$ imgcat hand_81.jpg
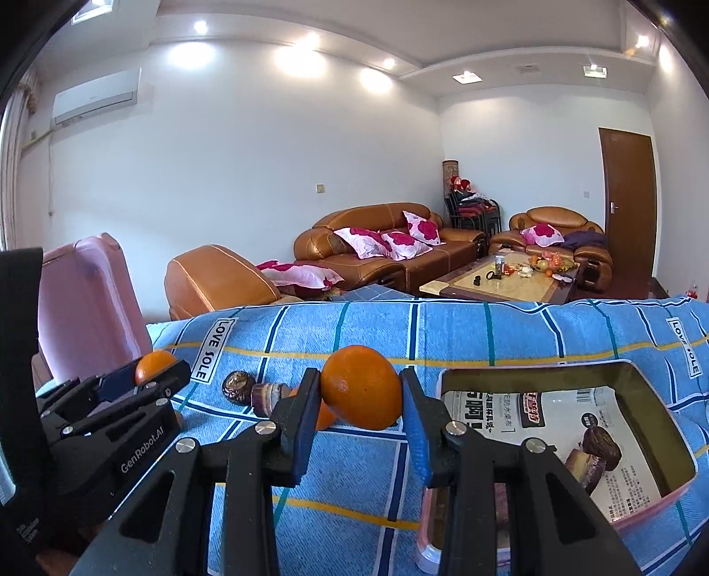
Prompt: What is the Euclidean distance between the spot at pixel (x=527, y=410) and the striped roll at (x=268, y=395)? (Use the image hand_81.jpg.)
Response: 0.23 m.

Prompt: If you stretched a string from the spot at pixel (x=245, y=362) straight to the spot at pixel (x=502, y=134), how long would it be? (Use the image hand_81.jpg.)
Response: 4.47 m.

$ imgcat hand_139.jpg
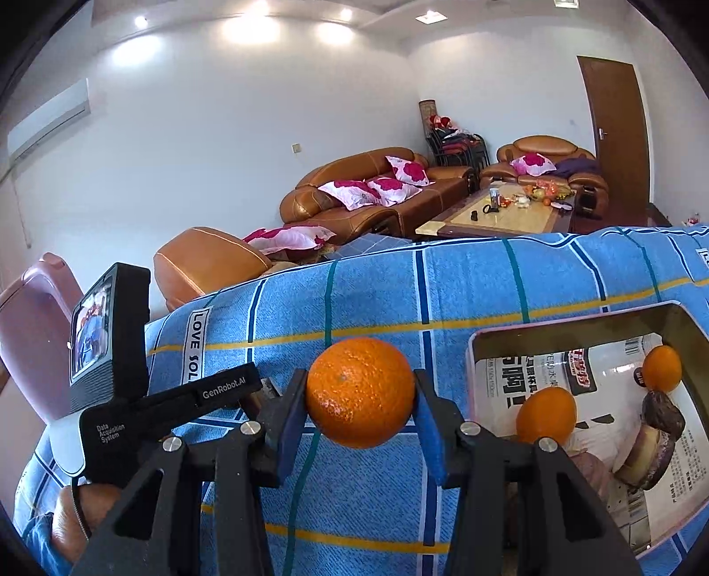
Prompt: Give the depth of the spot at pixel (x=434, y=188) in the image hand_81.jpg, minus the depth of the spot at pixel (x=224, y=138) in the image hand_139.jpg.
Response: 2.02 m.

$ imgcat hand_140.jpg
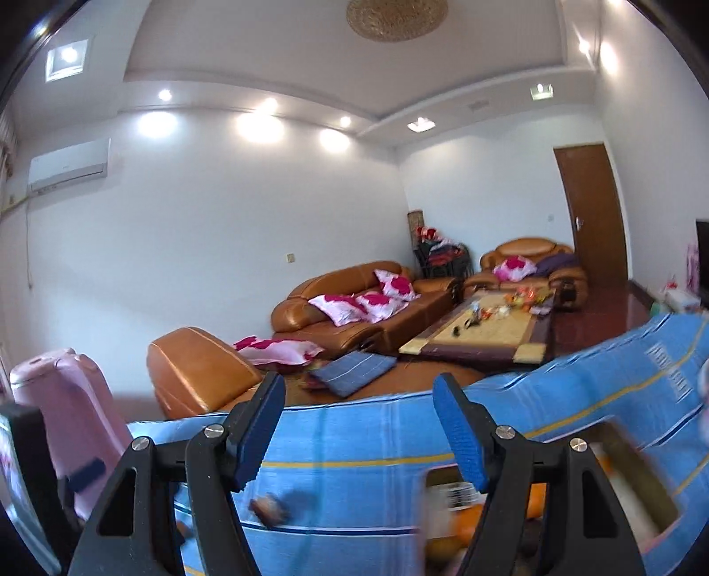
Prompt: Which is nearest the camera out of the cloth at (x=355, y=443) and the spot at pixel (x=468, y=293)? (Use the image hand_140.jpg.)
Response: The cloth at (x=355, y=443).

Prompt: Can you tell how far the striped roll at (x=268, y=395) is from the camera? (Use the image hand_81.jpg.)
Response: 0.22 m.

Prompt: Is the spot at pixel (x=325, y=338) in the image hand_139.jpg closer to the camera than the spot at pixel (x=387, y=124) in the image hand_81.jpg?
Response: Yes.

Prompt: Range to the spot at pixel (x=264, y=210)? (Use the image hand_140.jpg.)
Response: 2.47 m.

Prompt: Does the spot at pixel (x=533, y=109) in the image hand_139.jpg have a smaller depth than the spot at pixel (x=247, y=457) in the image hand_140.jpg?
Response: No.

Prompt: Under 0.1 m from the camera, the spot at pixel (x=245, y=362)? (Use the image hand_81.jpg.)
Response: No.

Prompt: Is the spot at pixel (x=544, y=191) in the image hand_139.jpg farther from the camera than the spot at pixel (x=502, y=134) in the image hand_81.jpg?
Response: No.

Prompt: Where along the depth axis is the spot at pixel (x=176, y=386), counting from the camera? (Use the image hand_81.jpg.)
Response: 0.14 m.

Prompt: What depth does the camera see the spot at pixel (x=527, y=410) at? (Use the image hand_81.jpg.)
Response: 0.19 m.

